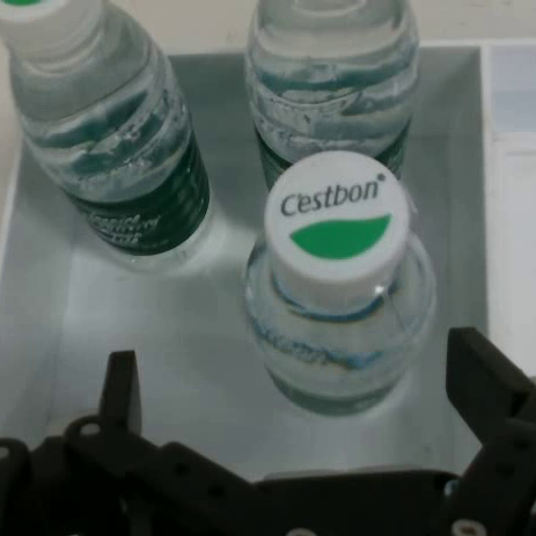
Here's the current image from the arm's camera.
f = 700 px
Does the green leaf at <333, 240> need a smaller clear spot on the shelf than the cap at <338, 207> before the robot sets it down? Yes.
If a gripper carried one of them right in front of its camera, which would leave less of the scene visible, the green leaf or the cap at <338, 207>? The cap.
